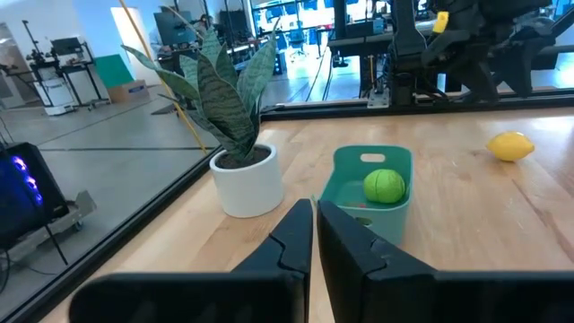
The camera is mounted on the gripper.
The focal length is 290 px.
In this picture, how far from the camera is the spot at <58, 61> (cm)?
479.3
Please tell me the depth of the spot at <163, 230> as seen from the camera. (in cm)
40.4
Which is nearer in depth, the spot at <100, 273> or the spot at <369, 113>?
spot at <100, 273>
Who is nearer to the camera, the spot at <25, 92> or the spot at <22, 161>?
spot at <22, 161>
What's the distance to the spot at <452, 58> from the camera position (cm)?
38.8
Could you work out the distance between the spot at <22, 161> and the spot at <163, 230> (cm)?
209.2
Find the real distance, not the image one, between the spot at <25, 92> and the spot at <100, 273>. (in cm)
637.6
